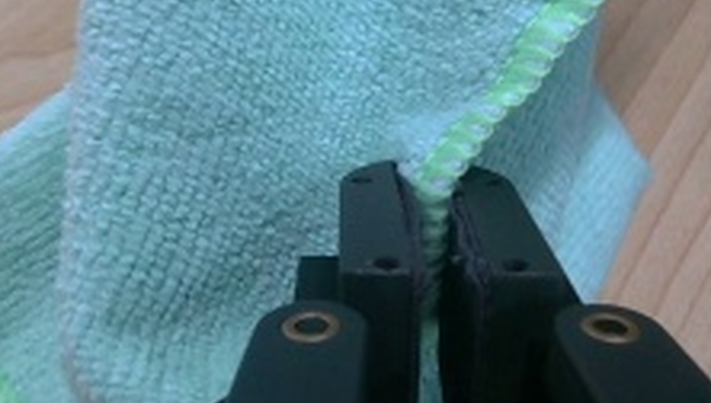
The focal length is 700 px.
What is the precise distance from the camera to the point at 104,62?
0.352ft

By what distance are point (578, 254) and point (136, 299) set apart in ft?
0.284

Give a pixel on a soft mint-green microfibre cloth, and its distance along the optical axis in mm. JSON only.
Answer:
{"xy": [257, 59], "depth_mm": 119}

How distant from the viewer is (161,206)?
0.352 ft

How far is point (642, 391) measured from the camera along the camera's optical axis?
0.064 metres

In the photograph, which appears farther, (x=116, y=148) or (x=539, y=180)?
(x=539, y=180)

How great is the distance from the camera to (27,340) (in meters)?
0.108

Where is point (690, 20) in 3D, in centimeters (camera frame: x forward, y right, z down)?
(18.7, 9.1, -4.9)

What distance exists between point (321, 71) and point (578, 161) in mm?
63

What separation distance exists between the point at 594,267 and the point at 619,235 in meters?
0.014

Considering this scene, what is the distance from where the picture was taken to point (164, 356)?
106 mm

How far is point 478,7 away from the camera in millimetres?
130

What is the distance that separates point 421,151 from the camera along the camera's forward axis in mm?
119

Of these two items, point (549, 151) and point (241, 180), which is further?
point (549, 151)

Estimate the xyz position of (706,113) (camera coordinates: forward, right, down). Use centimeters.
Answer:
(17.2, 8.8, -2.2)

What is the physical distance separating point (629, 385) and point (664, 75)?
13.3 centimetres

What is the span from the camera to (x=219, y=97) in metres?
0.115

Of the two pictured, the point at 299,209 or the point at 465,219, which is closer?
the point at 465,219
